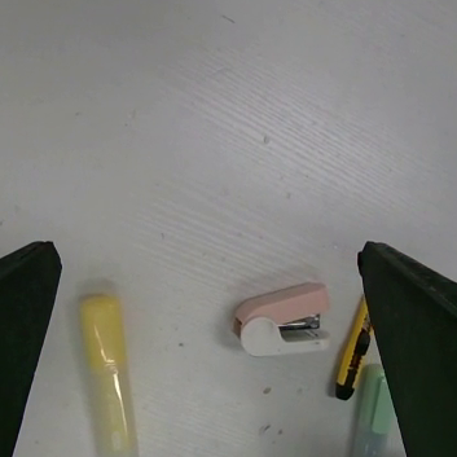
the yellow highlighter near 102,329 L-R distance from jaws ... left by 7.1 centimetres
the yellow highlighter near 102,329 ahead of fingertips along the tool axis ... 5.0 centimetres
